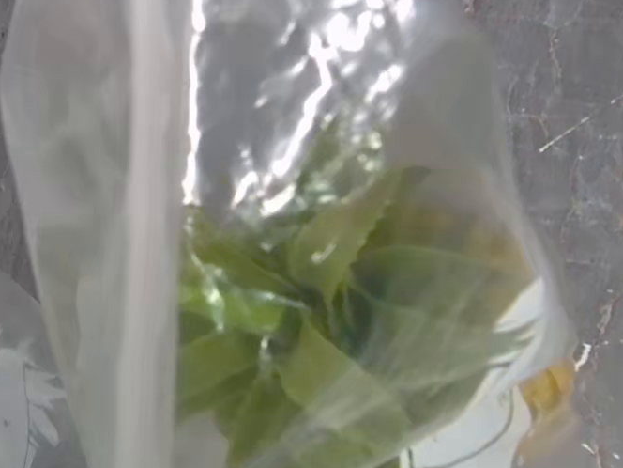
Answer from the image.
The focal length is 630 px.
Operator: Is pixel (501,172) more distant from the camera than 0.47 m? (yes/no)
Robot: No.
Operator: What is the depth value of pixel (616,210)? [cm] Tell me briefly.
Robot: The distance from the camera to pixel (616,210) is 33.2 cm.
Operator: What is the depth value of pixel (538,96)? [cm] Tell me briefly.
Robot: The distance between the lens and pixel (538,96) is 34.4 cm.
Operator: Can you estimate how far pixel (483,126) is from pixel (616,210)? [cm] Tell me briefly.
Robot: The distance separating pixel (616,210) and pixel (483,126) is roughly 6.4 cm.
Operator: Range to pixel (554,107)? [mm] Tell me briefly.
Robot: The distance from the camera to pixel (554,107) is 342 mm.
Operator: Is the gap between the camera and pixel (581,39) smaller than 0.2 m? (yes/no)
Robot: No.
